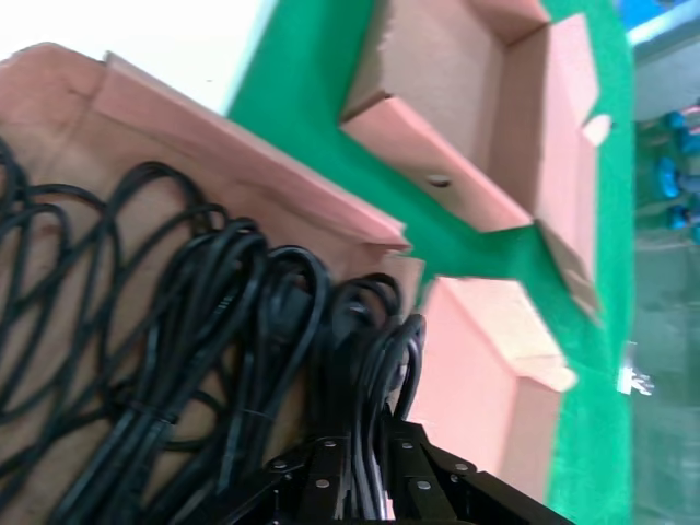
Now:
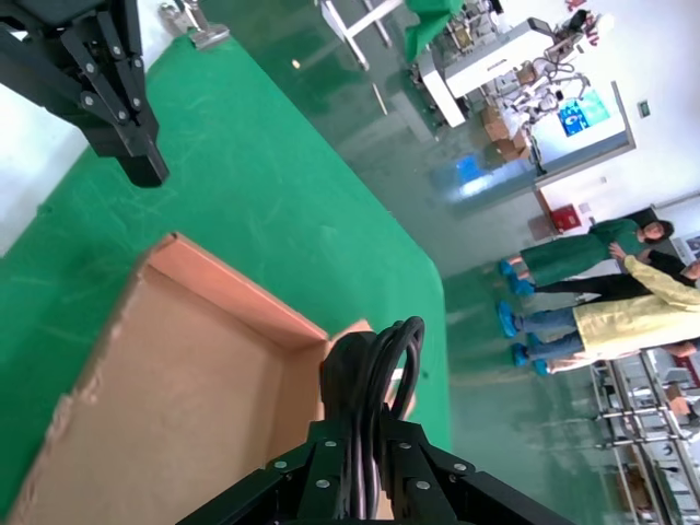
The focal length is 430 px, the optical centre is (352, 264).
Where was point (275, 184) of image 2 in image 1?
out of view
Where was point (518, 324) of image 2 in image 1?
[683, 182]
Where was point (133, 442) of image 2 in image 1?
[414, 60]
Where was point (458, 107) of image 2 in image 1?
out of view
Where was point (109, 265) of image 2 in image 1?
out of view
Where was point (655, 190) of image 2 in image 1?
out of view
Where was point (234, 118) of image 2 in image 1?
out of view
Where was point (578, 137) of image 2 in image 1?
out of view
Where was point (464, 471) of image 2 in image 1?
on the gripper
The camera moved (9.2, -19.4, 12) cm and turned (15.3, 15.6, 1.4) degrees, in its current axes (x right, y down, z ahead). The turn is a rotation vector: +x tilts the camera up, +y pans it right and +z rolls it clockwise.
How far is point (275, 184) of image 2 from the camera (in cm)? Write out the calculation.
Match in image 1: out of view, so can't triangulate
Depth: about 52.0 cm
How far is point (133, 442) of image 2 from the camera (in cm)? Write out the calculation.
Match in image 1: (414, 60)
Lens distortion: small
Without the rotation = (414, 60) rotated by (-15.3, -15.6, -1.4) degrees = (292, 188)
Parallax in y = 188 - 442 = -254 px
Pixels from centre = 188 - 264 = -76 px
Depth = (focal length * move down - pixels from centre * move ahead) / parallax = (430 * (-19.4) - (-76) * 12) / (-254) = (-8342 - (-912)) / (-254) = -7430 / (-254) = 29.3 cm
